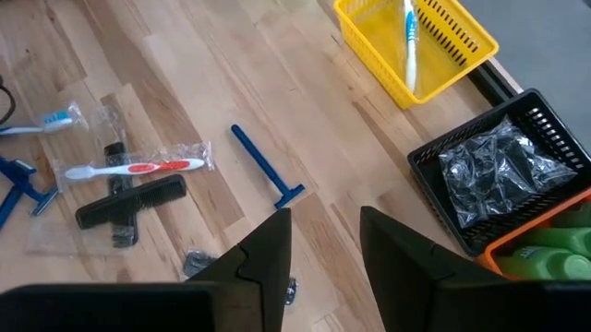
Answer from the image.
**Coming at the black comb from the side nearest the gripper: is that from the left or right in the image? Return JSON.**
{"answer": "right"}

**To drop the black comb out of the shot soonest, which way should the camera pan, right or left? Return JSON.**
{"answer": "right"}

